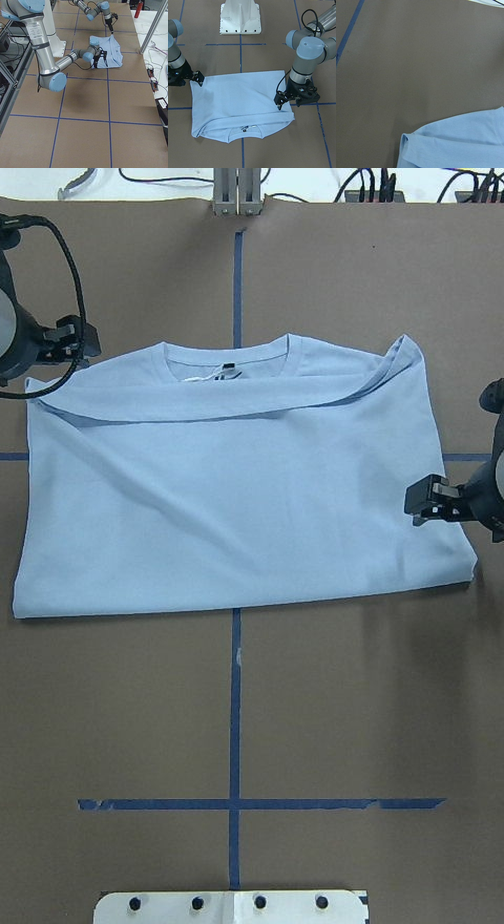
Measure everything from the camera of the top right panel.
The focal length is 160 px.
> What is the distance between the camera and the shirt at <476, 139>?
26 centimetres.
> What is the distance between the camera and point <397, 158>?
25 centimetres.
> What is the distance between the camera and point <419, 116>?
27 centimetres.
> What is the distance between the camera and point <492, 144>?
26 centimetres.
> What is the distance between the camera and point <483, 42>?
34 centimetres.
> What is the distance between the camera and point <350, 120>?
26 centimetres.
